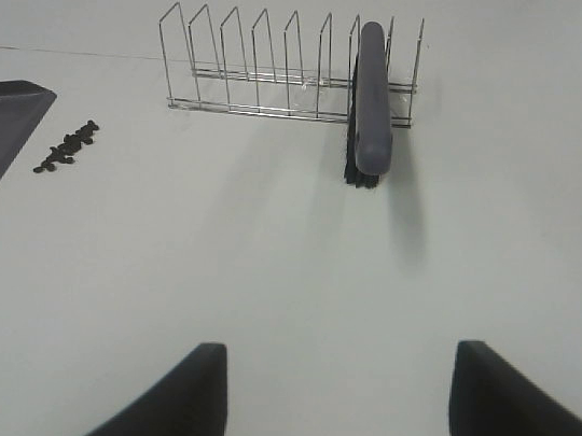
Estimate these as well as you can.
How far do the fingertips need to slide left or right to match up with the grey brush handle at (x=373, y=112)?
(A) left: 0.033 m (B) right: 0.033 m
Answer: (B) right: 0.033 m
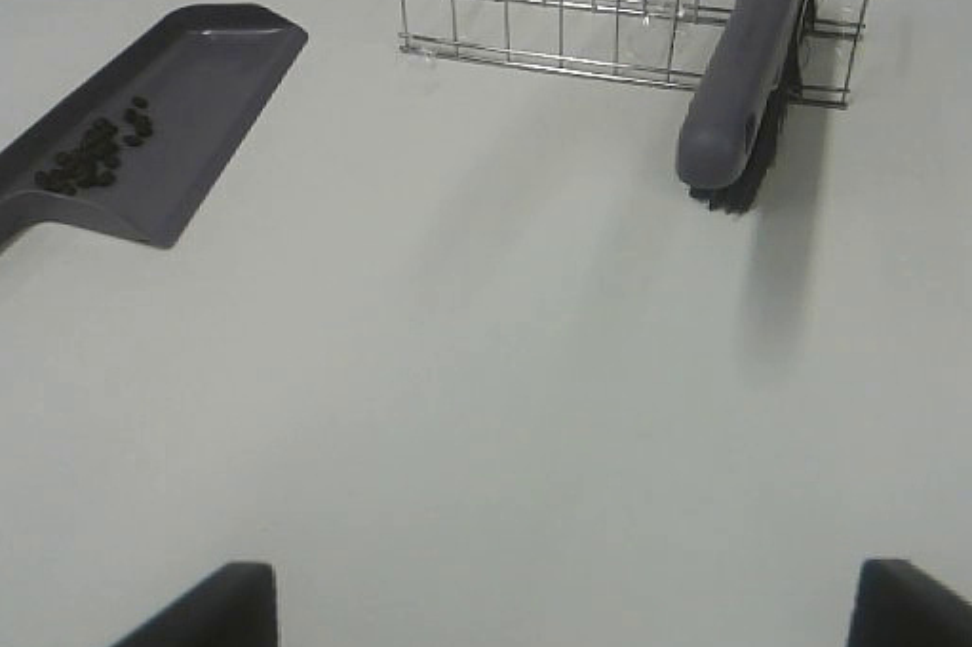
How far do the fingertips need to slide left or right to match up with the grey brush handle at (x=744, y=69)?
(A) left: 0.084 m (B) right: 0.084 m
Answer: (B) right: 0.084 m
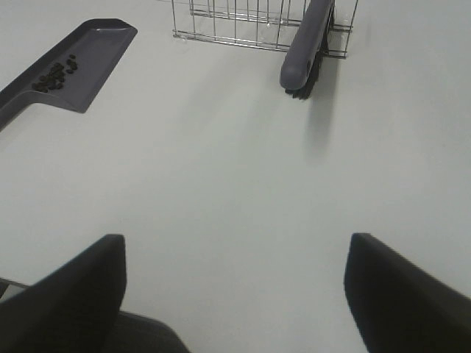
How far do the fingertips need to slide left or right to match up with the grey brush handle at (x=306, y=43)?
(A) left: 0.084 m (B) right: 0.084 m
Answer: (B) right: 0.084 m
